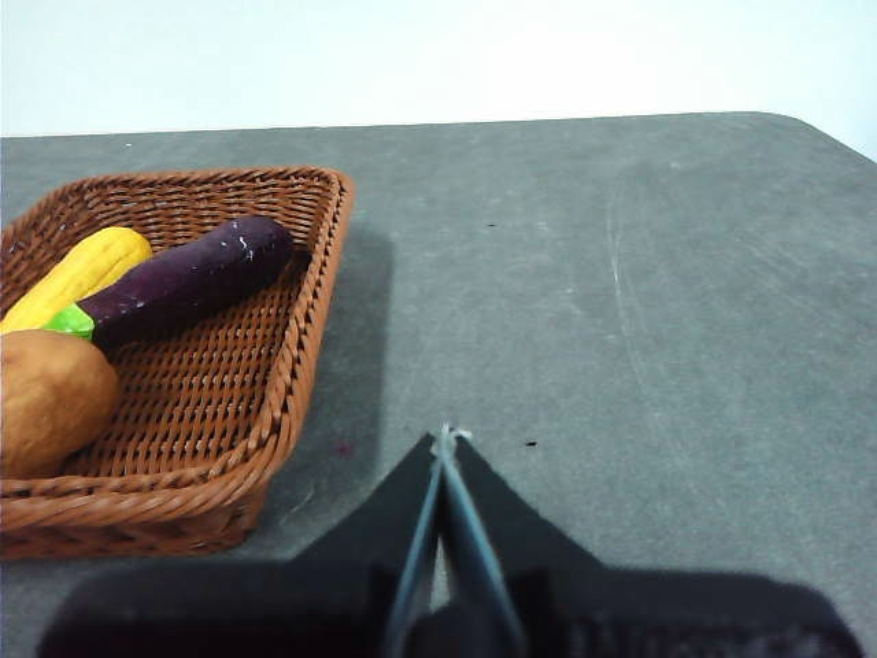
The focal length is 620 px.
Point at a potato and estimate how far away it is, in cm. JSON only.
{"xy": [48, 398], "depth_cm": 23.7}
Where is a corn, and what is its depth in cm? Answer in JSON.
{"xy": [76, 274], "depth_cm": 32.4}
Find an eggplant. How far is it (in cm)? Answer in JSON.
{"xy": [185, 281], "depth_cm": 32.4}
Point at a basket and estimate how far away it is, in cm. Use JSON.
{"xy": [295, 372], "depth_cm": 24.0}
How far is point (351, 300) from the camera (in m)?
0.401
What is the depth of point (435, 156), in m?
0.628
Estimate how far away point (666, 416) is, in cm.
30.7
